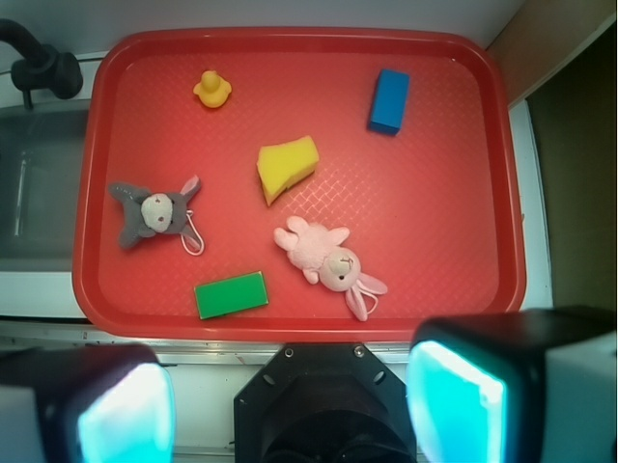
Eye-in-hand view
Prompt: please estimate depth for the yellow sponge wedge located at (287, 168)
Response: 27 centimetres

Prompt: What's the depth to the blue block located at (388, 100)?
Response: 30 centimetres

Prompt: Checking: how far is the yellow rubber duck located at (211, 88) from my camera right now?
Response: 30 centimetres

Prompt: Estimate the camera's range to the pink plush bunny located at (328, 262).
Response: 26 centimetres

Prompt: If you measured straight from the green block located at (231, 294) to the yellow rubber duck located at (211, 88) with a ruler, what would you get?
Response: 19 centimetres

